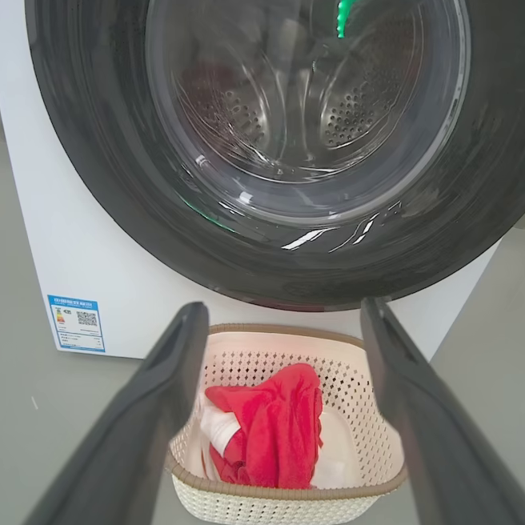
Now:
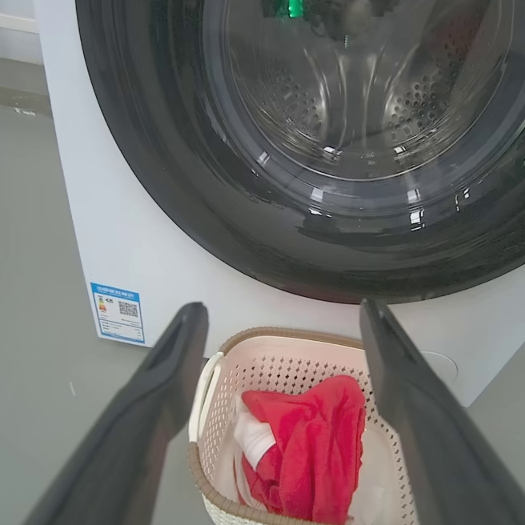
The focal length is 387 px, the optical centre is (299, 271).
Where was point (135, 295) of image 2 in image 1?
[93, 304]
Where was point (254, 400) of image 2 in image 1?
[217, 393]
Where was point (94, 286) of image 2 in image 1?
[50, 298]
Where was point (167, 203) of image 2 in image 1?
[123, 212]
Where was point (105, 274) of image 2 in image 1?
[61, 286]
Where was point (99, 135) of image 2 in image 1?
[52, 151]
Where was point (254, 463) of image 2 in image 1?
[221, 450]
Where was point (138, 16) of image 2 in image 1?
[88, 42]
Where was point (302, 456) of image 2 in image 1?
[265, 435]
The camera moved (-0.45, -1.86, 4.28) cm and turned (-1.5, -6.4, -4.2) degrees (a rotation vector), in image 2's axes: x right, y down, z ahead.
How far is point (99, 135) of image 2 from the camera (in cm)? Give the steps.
Match in image 1: (52, 151)
Lens distortion: too large to triangulate
Estimated depth: about 40.1 cm
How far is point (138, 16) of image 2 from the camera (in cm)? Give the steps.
Match in image 1: (88, 42)
Lens distortion: too large to triangulate
Estimated depth: about 31.0 cm
